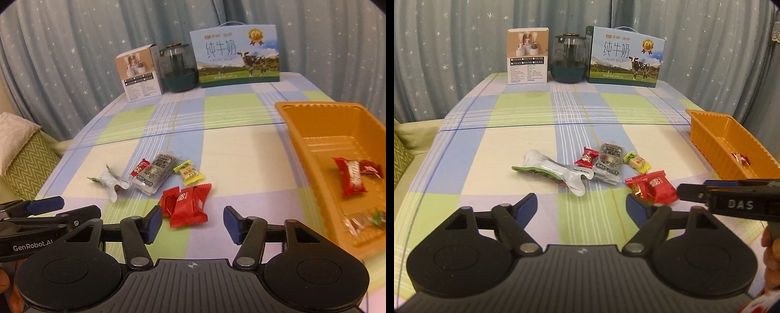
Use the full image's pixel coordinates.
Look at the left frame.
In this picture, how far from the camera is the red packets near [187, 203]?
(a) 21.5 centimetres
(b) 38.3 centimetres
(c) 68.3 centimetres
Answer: (a)
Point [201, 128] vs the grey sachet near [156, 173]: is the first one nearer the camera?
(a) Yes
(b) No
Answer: (b)
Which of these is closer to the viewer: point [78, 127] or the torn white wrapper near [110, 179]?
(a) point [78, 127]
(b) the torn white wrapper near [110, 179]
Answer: (b)
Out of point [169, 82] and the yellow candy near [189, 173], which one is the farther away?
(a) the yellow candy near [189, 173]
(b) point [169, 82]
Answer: (b)
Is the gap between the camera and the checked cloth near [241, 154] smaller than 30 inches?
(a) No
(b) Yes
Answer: (b)
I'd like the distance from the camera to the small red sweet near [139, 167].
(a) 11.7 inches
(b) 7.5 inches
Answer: (a)
